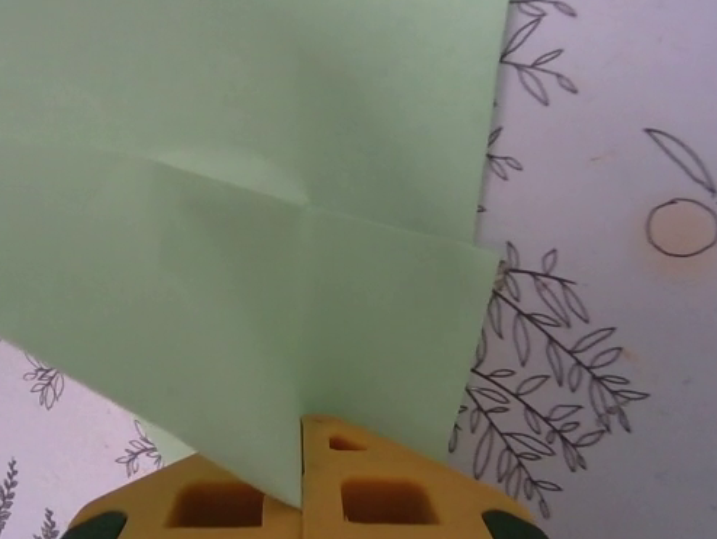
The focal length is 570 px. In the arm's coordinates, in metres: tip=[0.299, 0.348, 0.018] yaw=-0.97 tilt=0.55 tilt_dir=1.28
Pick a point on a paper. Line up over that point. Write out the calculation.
Paper: at (183, 122)
Where the gripper would land: (308, 441)
Gap right in the image ≈ -0.022 m
Gap up in the image ≈ 0.054 m
Image right, in the arm's axes = (cos(yaw), sin(yaw)) = (cos(-0.97), sin(-0.97)) = (0.565, -0.825)
Image up, in the arm's axes = (-sin(yaw), cos(yaw)) = (0.825, 0.565)
Move = gap right * image right + gap up * image up = -0.022 * (0.565, -0.825) + 0.054 * (0.825, 0.565) = (0.032, 0.049) m
Target = tip + move = (0.299, 0.348) + (0.032, 0.049) = (0.331, 0.397) m
Distance to move = sqrt(0.032^2 + 0.049^2) = 0.059 m
Lined up before the move (within 0.02 m)? 0.059 >= 0.02, so no
